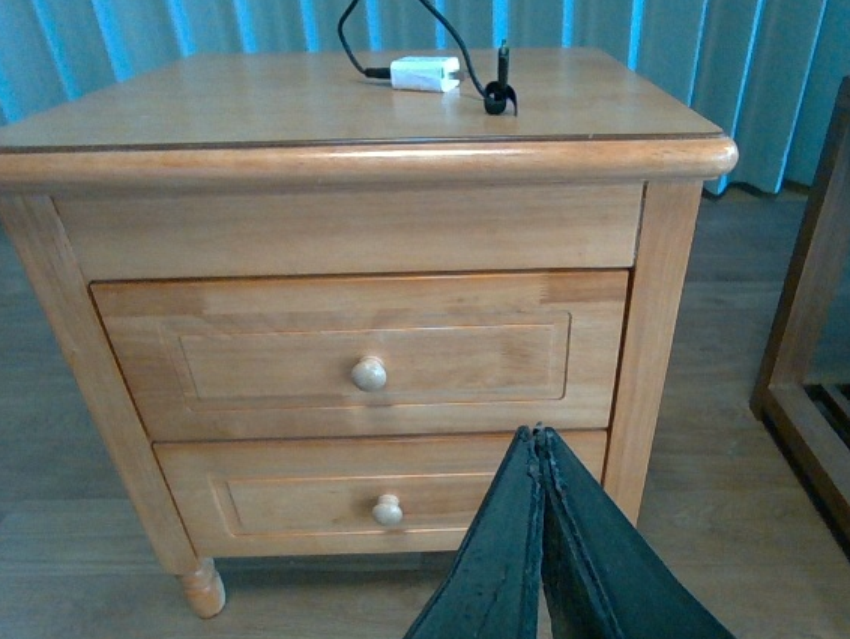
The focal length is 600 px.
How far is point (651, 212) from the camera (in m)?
0.39
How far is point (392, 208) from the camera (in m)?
0.39
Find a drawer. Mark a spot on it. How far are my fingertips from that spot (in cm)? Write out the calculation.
Where the fingertips would meet: pixel (520, 442), depth ≈ 10.0 cm
Drawer: pixel (226, 360), depth ≈ 44.2 cm
Ahead = object depth - fingertip depth = 44.2 - 10.0 = 34.2 cm
Right of the fingertips ≈ -19.1 cm
Down from the fingertips ≈ 1.6 cm
Total distance = √(ahead² + right² + down²) = √(34.2² + (-19.1)² + 1.6²) = 39.2 cm
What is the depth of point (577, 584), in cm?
7.2
